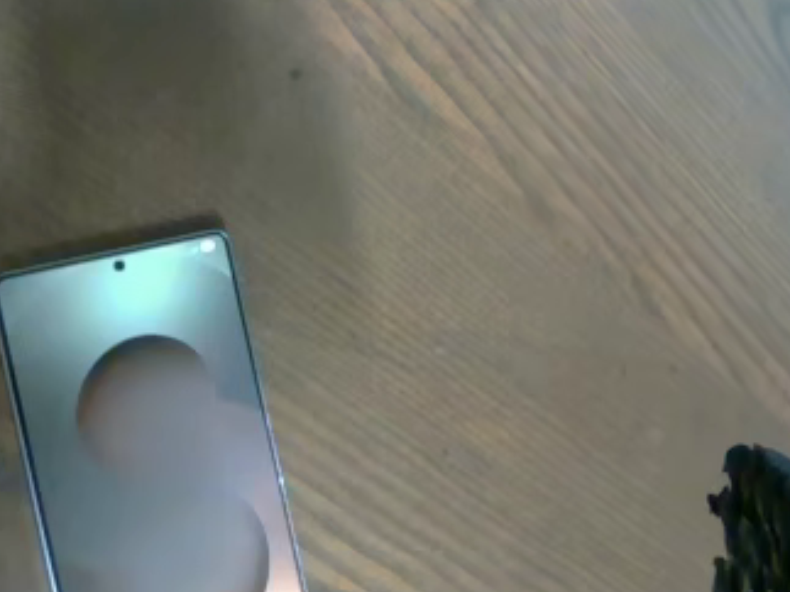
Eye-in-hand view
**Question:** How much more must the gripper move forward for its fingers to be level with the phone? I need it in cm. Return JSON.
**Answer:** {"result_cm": 12.5}

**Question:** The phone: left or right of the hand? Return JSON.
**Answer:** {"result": "left"}

